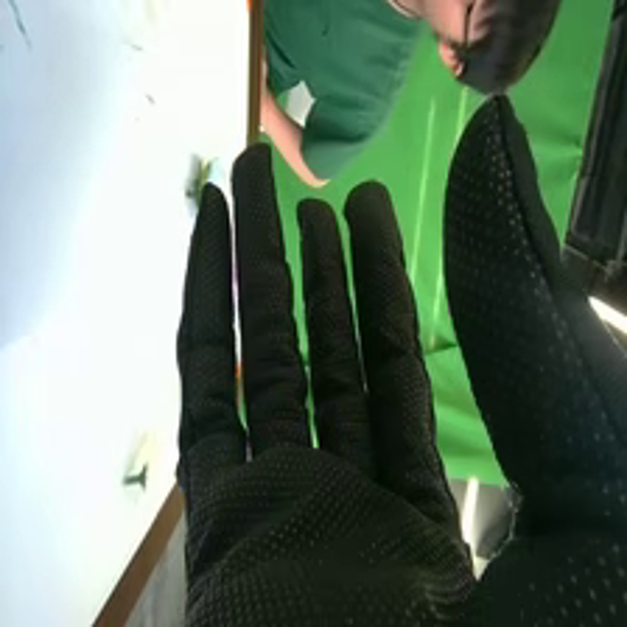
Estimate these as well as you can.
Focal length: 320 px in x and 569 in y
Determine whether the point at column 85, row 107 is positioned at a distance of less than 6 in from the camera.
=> no
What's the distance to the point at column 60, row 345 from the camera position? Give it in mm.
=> 183 mm
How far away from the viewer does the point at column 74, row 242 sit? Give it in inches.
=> 7.3 in
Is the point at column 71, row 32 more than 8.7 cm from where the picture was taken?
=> yes
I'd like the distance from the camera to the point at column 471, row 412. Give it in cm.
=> 144.1 cm
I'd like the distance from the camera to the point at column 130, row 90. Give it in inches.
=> 8.6 in
